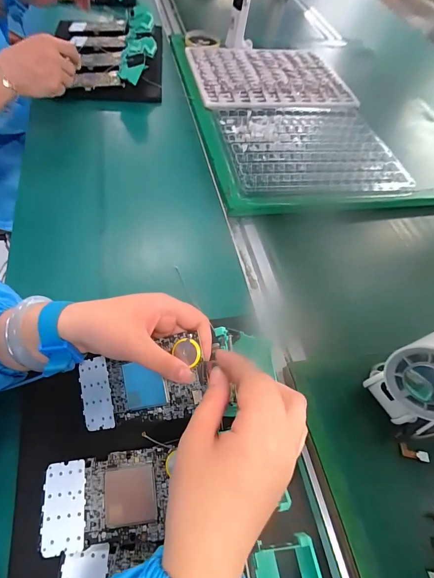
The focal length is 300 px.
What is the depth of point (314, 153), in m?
0.508
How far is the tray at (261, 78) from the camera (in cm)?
65.6
